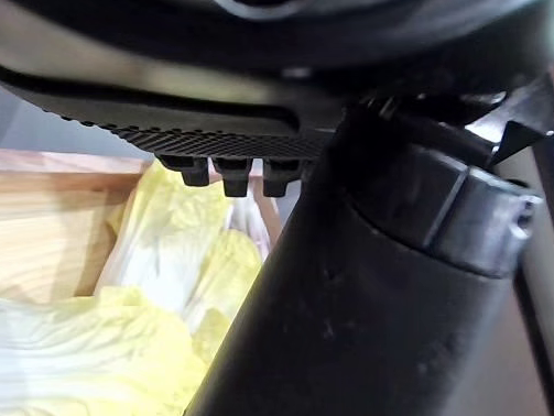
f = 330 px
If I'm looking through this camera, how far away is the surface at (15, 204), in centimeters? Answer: roughly 24.0 centimeters
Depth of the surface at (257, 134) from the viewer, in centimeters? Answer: roughly 6.7 centimeters
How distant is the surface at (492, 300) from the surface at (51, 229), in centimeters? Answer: roughly 30.6 centimeters
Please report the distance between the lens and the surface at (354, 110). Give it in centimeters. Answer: roughly 5.2 centimeters
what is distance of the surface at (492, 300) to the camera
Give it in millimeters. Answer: roughly 43 millimeters
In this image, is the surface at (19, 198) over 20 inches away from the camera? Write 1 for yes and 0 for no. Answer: 0
